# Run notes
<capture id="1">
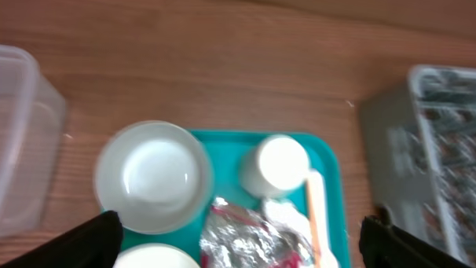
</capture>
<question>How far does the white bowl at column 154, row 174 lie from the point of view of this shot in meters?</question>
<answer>0.322</answer>
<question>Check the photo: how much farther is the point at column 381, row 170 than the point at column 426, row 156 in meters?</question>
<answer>0.067</answer>
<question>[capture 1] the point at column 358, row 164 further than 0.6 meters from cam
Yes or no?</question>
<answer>no</answer>
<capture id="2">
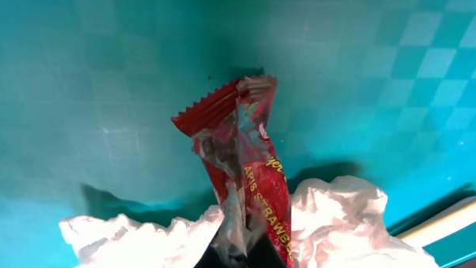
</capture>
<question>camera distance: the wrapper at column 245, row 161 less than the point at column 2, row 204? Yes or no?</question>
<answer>yes</answer>
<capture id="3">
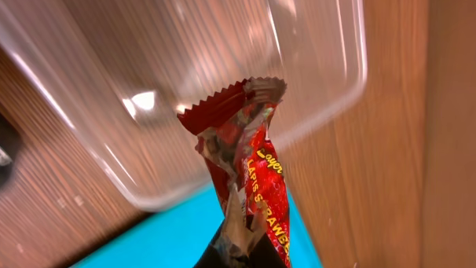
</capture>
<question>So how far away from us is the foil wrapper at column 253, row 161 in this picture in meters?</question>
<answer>0.096</answer>
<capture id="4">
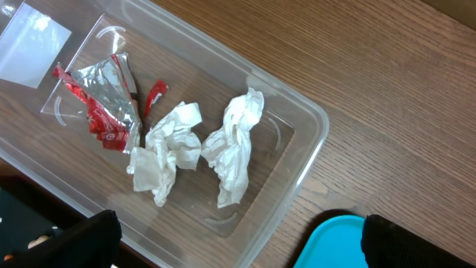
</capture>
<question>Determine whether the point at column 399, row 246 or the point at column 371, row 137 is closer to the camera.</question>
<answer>point at column 399, row 246</answer>
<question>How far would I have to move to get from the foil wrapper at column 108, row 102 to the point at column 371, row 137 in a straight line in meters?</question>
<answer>0.316</answer>
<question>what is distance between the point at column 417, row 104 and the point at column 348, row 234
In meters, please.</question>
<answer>0.177</answer>
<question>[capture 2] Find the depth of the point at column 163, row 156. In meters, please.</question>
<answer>0.113</answer>
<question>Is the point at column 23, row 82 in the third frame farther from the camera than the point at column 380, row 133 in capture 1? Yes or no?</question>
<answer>no</answer>
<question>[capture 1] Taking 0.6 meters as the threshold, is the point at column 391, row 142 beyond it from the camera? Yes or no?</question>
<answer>no</answer>
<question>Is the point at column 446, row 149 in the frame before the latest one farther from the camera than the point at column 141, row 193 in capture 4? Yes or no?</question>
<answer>yes</answer>
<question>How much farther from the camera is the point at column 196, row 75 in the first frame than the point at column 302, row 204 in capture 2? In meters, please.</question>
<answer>0.266</answer>
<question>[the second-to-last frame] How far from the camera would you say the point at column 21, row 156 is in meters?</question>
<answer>0.212</answer>
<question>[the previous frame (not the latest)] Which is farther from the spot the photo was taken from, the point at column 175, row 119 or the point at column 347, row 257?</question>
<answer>point at column 347, row 257</answer>
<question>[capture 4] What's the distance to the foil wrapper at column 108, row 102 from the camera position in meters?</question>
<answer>0.302</answer>
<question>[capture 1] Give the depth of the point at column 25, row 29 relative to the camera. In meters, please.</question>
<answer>0.359</answer>
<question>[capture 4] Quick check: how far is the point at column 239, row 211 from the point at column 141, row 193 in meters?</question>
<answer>0.124</answer>
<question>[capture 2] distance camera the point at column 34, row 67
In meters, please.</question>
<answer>0.089</answer>
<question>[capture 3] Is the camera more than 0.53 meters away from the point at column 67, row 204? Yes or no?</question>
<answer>no</answer>
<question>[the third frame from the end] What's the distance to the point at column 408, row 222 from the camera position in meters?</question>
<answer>0.153</answer>
